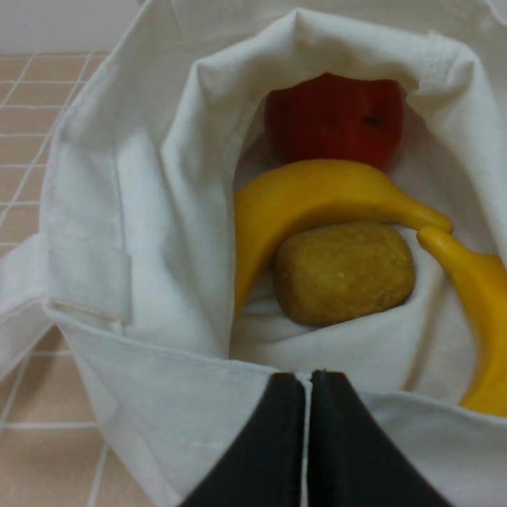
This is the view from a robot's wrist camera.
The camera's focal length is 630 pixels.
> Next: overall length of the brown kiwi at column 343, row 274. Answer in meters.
0.068 meters
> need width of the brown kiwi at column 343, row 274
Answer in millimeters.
46 millimeters
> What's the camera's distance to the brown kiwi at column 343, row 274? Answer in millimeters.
291 millimeters
